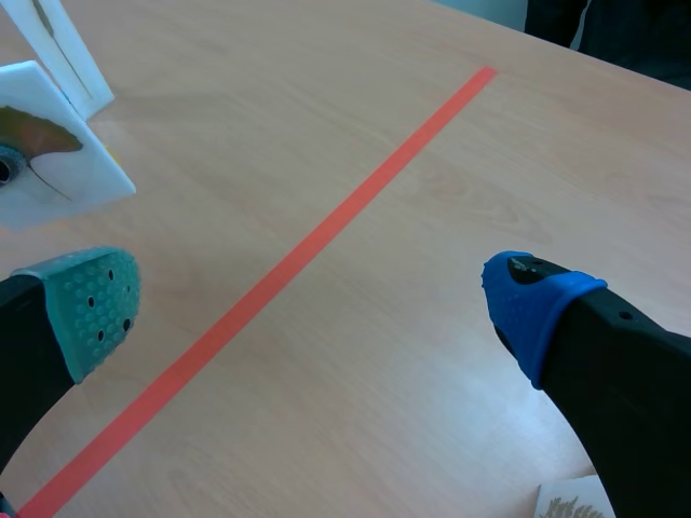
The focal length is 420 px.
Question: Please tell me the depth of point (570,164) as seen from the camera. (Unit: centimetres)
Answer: 43.1 cm

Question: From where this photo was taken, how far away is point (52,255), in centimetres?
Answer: 37.8 cm

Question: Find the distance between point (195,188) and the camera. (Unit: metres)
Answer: 0.419 m

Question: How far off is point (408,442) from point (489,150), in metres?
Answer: 0.303 m

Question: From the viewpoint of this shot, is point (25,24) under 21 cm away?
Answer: no

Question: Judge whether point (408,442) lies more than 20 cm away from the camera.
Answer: yes

